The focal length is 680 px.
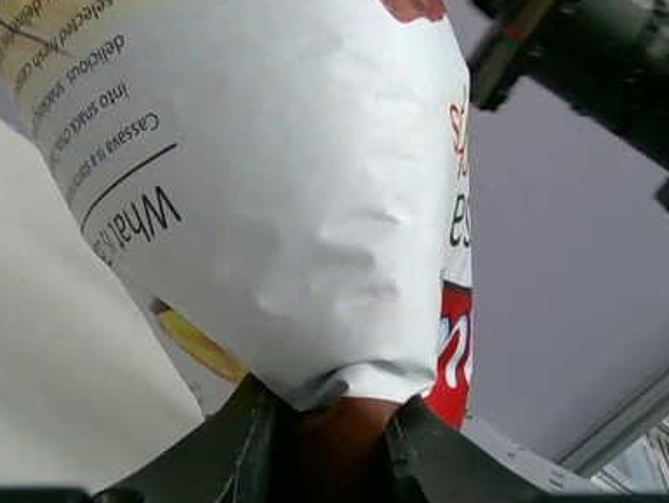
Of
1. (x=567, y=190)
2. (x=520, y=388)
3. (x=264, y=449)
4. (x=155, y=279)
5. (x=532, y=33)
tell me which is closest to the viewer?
(x=264, y=449)

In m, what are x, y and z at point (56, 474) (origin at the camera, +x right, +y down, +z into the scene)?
(-0.166, 0.133, 0.397)

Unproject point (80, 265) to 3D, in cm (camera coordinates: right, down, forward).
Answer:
(-21.2, 1.2, 56.9)

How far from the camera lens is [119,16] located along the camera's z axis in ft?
0.373

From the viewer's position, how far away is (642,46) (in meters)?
0.289

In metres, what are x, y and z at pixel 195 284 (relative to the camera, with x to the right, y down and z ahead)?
(-0.023, 0.006, 0.114)

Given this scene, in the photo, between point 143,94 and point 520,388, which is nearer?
point 143,94

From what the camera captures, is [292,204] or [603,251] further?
[603,251]

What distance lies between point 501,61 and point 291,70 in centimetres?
19.6

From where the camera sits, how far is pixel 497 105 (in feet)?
0.983

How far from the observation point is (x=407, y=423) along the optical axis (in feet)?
0.335

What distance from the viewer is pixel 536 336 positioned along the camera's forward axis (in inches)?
27.69

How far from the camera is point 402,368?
0.356 ft

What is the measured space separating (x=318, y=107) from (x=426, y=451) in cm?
5.6

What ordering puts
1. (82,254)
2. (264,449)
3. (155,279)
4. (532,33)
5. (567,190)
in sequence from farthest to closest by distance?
(567,190), (82,254), (532,33), (155,279), (264,449)

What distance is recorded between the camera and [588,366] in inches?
27.72

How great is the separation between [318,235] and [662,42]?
0.811 feet

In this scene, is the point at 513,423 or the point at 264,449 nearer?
the point at 264,449

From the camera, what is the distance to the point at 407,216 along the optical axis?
0.111 metres

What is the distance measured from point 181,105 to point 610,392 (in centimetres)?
70.0

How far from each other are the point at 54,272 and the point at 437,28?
484 millimetres

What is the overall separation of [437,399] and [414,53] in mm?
63

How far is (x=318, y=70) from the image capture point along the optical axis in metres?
0.112
